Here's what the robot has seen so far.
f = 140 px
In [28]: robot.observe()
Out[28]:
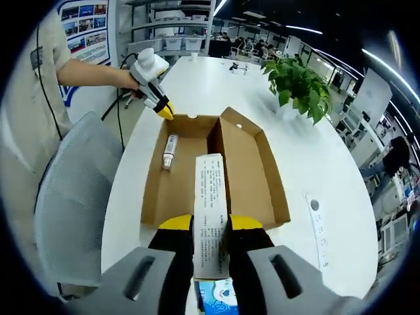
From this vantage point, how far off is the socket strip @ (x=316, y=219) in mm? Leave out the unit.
293

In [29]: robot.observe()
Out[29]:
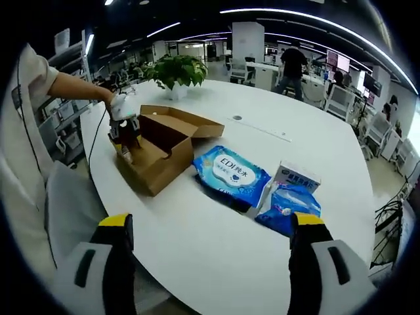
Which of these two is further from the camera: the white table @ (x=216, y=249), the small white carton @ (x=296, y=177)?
small white carton

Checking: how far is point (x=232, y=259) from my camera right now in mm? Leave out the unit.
205

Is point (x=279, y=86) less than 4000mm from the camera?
Yes.

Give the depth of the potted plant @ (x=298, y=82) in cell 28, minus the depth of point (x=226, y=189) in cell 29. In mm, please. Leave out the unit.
124

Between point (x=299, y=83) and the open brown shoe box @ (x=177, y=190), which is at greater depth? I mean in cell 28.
point (x=299, y=83)

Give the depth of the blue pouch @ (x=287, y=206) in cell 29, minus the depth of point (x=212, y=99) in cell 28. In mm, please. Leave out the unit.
-395

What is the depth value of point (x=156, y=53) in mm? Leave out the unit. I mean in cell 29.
4844

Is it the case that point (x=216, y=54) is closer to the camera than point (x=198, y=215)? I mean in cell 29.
No.

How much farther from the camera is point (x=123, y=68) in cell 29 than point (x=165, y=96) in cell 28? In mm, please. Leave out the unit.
4202

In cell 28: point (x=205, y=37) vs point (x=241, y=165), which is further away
point (x=205, y=37)

